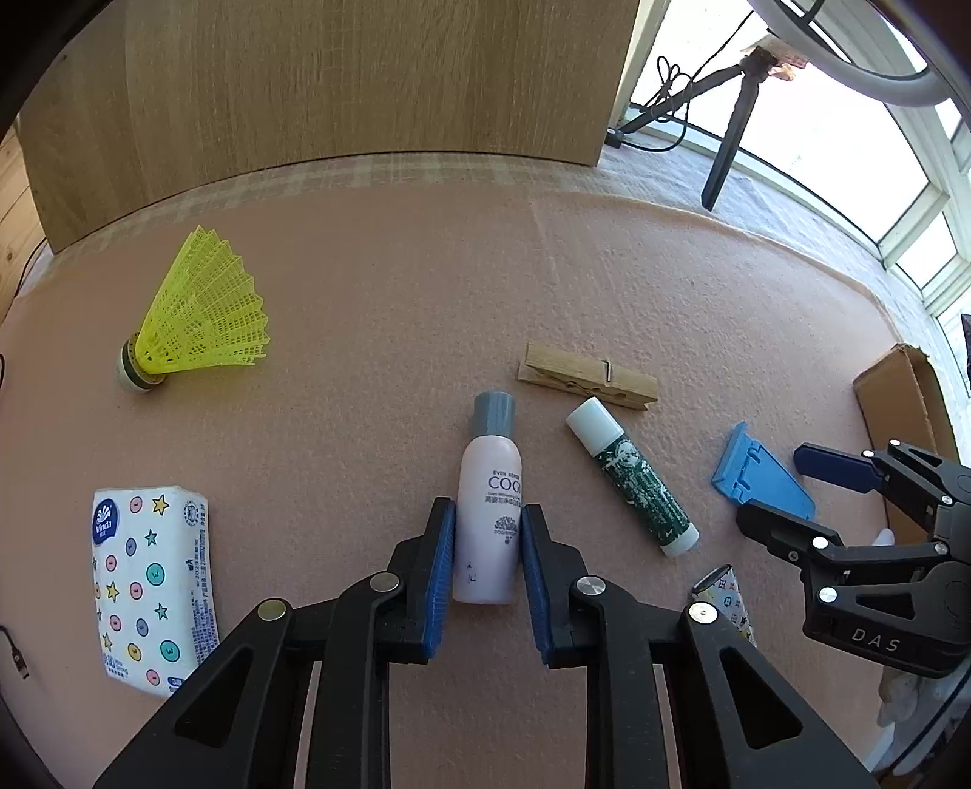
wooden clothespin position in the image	(586, 377)
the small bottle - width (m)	0.021
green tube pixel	(630, 478)
